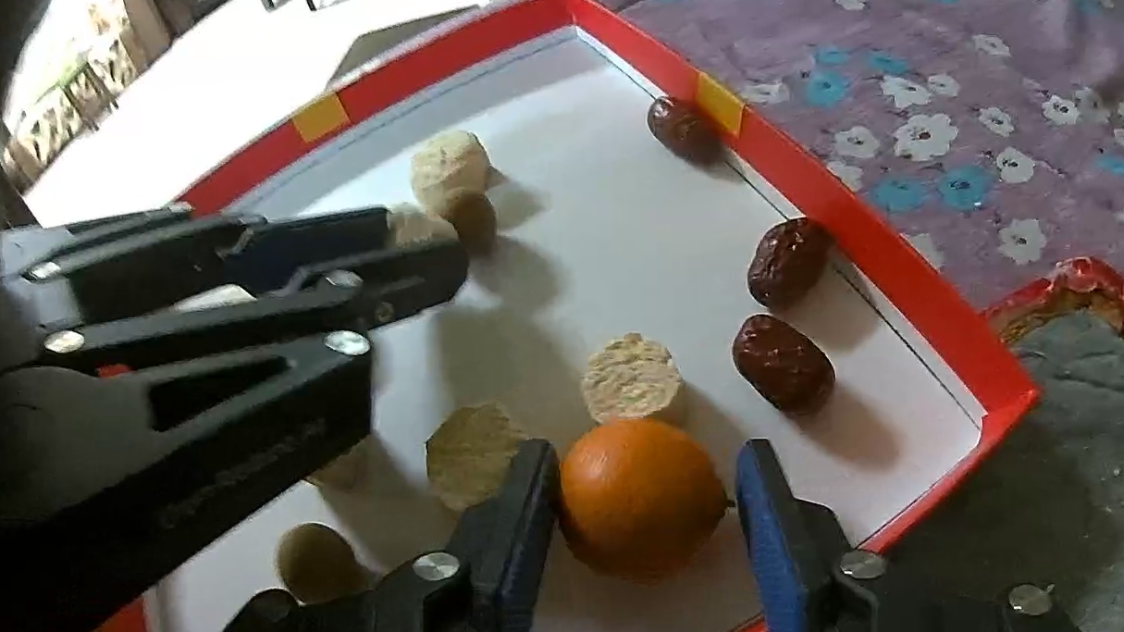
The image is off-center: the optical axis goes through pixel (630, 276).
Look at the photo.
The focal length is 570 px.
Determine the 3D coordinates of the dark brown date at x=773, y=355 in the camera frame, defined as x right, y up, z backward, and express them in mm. (32, -10, -134)
